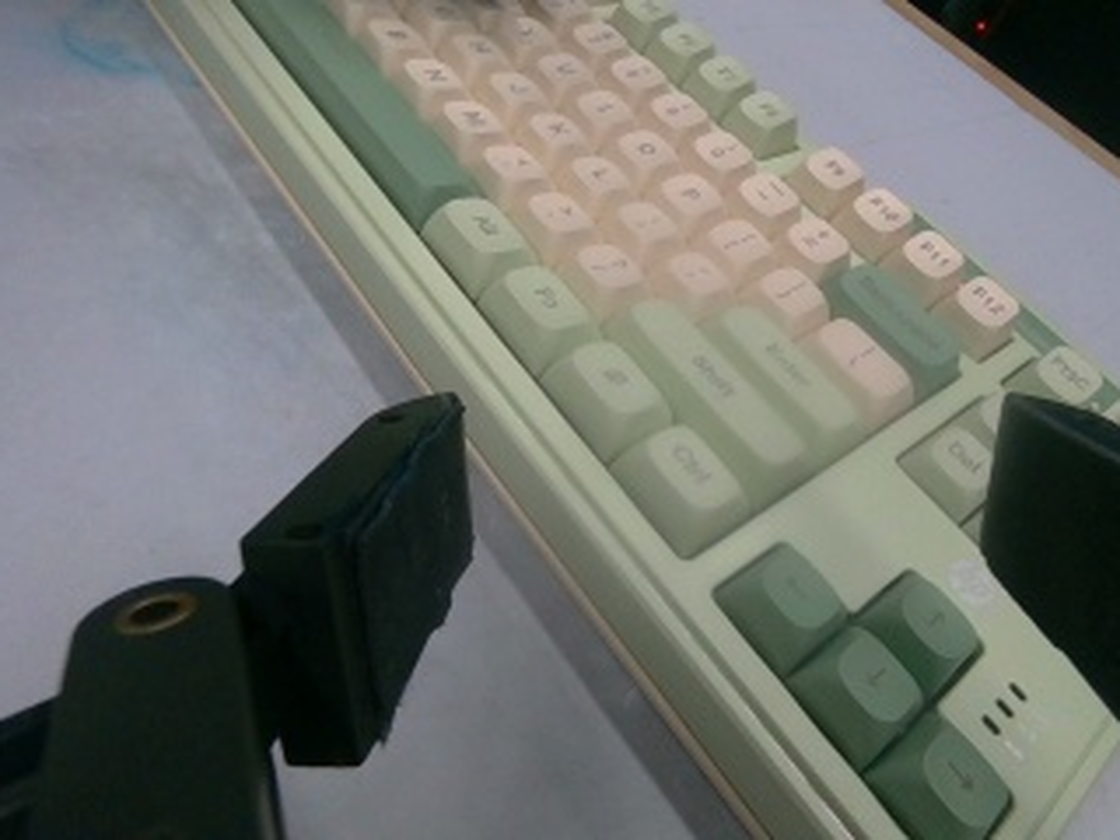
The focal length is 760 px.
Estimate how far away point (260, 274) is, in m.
0.17
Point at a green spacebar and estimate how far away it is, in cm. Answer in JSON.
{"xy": [397, 148], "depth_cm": 17.2}
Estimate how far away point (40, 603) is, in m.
0.12
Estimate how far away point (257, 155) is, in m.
0.19
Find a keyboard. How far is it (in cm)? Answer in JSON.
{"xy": [733, 351], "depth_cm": 16.5}
